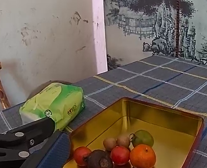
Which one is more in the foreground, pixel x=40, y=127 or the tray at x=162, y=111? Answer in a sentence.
Pixel x=40, y=127 is closer.
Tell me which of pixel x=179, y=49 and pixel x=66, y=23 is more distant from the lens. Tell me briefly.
Farther: pixel x=66, y=23
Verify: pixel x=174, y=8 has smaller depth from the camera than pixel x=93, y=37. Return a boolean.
True
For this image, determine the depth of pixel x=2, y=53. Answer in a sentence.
It's roughly 0.923 metres from the lens.
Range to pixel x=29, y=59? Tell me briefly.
Maybe 1.029 metres.
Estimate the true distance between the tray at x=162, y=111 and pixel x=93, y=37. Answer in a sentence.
The distance is about 0.976 metres.
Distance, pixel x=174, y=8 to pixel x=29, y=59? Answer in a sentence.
That's roughly 0.797 metres.
